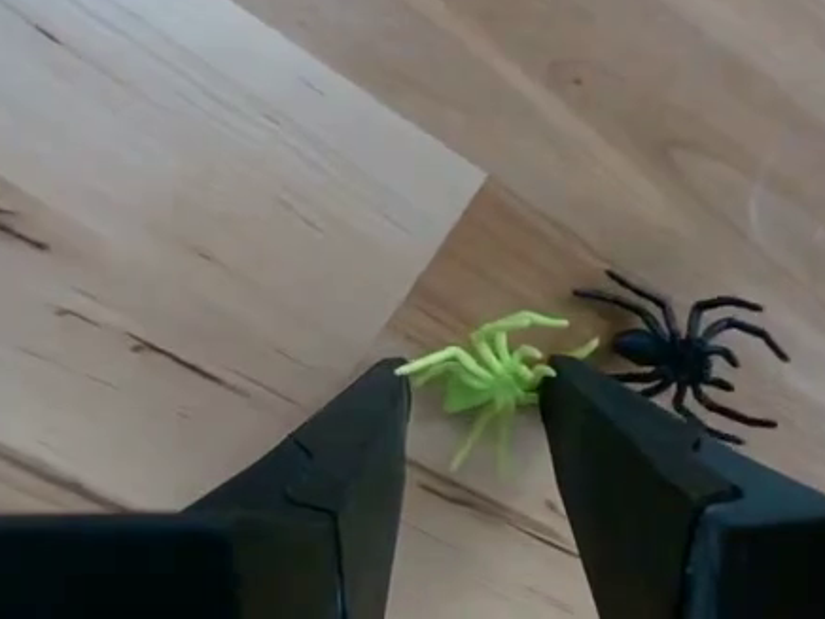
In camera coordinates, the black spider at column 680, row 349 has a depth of 10.4 cm.
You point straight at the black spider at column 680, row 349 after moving 3.3 cm right and 0.8 cm up.
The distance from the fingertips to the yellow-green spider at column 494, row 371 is 0.4 cm.
